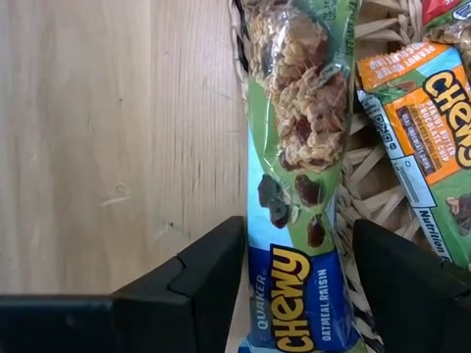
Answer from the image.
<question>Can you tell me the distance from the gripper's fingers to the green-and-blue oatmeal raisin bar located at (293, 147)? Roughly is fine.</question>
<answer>Around 4 centimetres.</answer>
